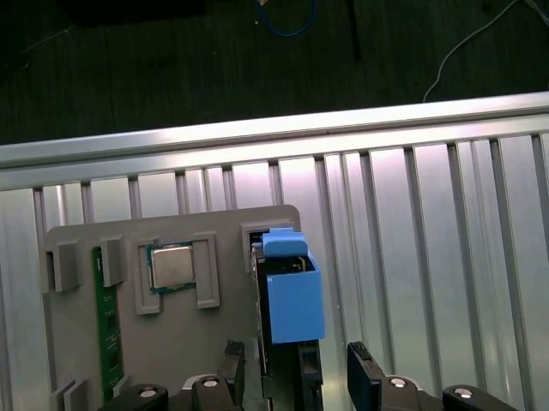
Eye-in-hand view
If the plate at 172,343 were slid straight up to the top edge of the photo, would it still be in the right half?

no

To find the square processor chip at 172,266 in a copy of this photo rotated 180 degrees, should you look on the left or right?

right

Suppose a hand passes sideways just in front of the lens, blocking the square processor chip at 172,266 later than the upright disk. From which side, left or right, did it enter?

right

